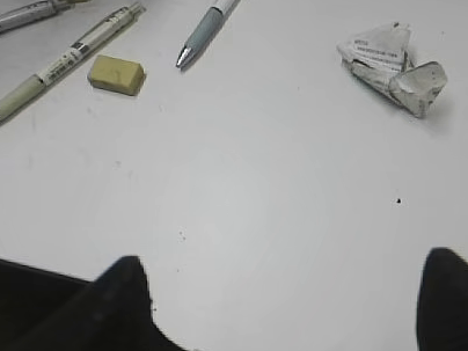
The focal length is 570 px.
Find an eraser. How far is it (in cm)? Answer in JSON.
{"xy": [117, 75], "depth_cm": 39.0}
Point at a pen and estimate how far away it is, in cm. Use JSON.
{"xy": [117, 21], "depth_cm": 41.8}
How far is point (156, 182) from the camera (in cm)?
36.6
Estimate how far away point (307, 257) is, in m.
0.34
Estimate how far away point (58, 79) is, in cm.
40.5
